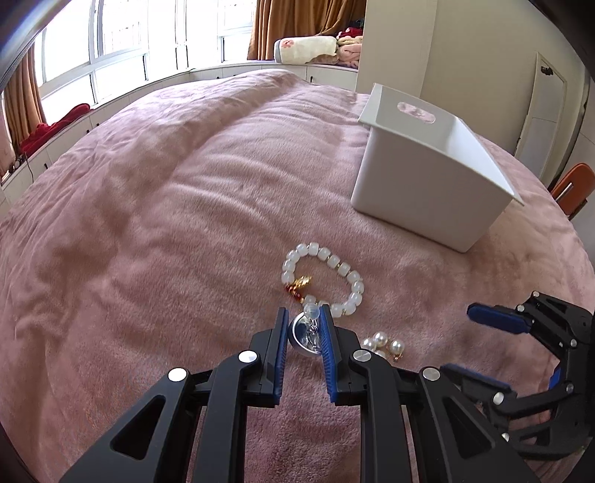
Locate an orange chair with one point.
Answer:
(573, 186)

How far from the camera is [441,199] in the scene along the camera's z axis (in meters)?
0.182

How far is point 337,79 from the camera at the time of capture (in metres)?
1.224

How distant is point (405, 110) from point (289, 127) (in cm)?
24.1

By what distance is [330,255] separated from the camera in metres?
0.192

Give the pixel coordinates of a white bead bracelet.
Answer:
(324, 279)

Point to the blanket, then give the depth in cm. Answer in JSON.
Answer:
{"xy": [149, 223], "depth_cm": 18.3}

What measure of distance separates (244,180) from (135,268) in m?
0.140

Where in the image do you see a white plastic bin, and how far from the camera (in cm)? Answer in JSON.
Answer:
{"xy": [428, 178], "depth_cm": 17.2}

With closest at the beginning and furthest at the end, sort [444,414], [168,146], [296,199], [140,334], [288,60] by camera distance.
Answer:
[444,414] < [140,334] < [296,199] < [168,146] < [288,60]

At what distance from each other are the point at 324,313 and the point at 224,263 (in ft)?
0.307

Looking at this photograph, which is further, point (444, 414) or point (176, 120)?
point (176, 120)

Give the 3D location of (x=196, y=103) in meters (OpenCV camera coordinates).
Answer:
(-0.202, -0.296, 0.336)

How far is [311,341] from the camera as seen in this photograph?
11.1 cm

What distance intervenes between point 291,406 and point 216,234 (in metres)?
0.144

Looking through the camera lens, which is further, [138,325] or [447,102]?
[447,102]

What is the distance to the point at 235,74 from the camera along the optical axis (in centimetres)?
133.8

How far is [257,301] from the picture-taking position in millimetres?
160

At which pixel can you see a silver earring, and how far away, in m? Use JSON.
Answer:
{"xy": [307, 336], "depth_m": 0.113}

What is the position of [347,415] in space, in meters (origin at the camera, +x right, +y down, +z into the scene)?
(0.031, 0.104, 0.121)

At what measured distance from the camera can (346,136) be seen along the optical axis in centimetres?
35.6

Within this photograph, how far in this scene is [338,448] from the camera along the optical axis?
0.105 m
